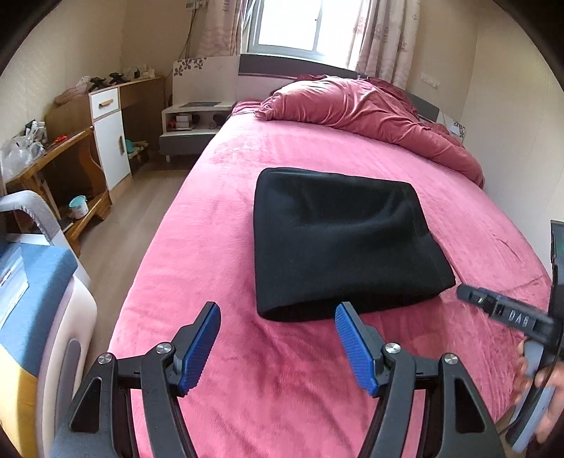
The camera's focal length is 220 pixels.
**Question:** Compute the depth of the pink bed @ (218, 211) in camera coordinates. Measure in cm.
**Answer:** Looks like 34.9 cm.

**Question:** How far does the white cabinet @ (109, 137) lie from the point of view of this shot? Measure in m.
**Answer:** Around 0.835 m.

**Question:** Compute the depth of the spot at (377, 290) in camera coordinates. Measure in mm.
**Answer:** 205 mm, roughly.

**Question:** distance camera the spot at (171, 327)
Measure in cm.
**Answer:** Depth: 20.4 cm.

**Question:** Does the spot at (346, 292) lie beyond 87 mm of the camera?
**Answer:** Yes

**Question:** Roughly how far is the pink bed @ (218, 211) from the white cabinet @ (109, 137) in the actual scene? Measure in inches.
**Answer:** approx 44.8 in

